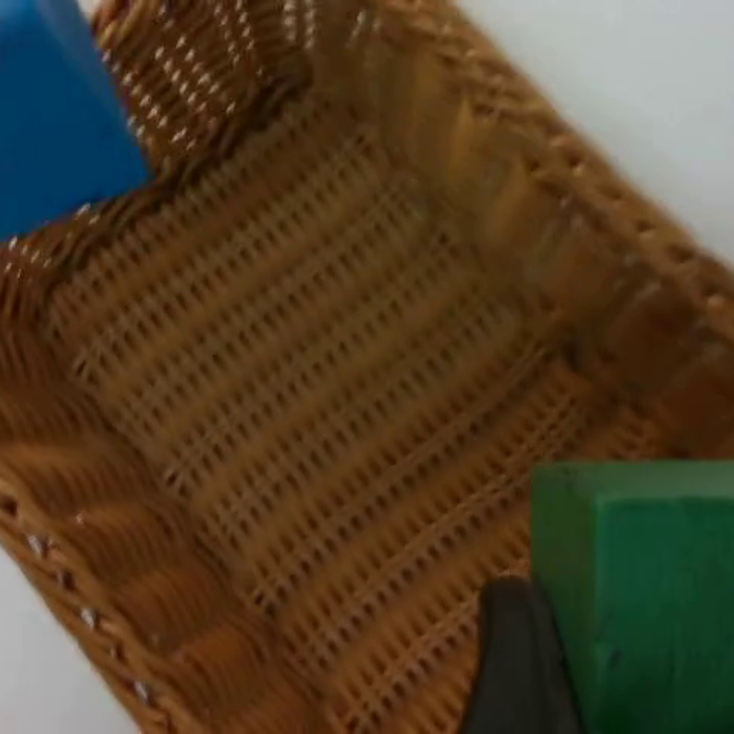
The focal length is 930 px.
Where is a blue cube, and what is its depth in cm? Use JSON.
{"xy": [0, 124], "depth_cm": 14.8}
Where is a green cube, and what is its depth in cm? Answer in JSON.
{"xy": [711, 591], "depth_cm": 8.6}
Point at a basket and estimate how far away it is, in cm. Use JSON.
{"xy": [292, 367], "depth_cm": 31.1}
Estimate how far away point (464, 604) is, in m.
0.291
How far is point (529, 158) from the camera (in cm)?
26.8
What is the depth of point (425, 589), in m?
0.293
